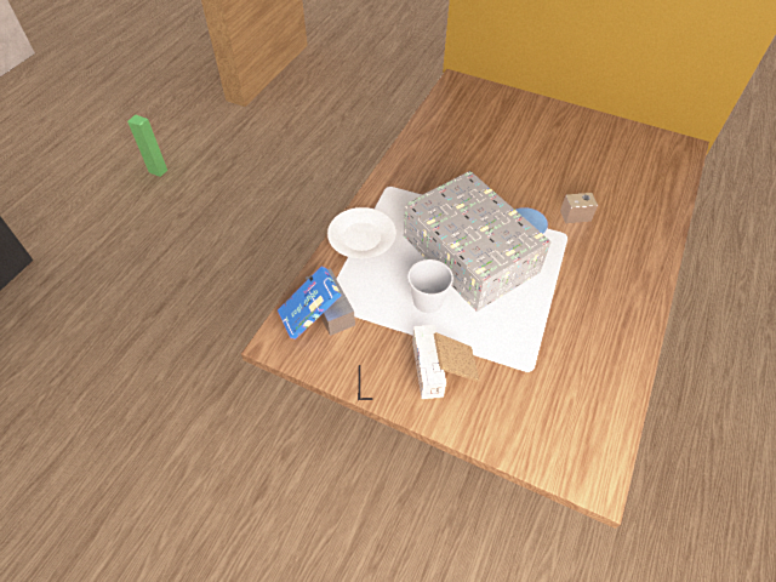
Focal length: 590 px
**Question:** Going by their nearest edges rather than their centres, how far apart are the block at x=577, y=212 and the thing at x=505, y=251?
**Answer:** around 15 cm

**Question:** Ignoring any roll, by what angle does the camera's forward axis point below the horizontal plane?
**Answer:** around 54°

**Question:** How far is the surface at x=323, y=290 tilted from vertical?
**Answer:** around 51°

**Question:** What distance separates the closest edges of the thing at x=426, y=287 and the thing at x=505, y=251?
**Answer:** around 2 cm

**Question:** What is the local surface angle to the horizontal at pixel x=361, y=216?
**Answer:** around 22°

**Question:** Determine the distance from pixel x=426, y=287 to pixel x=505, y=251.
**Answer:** around 18 cm

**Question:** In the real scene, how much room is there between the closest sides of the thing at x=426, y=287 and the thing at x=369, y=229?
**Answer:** around 11 cm

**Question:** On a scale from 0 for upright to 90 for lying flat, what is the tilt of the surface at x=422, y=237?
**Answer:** around 0°

